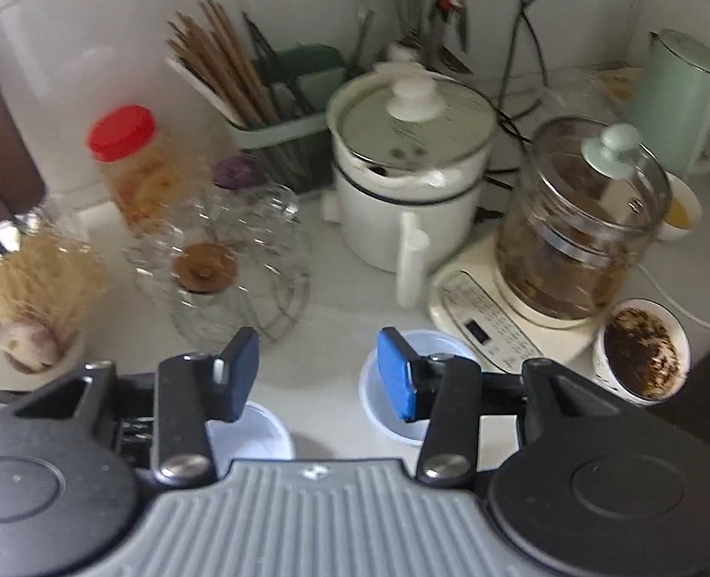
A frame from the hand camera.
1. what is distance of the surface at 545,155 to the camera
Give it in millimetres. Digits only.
356
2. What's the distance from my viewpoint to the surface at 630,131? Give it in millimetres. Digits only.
319
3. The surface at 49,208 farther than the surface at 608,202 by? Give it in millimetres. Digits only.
166
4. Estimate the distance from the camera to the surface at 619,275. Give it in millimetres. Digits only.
368
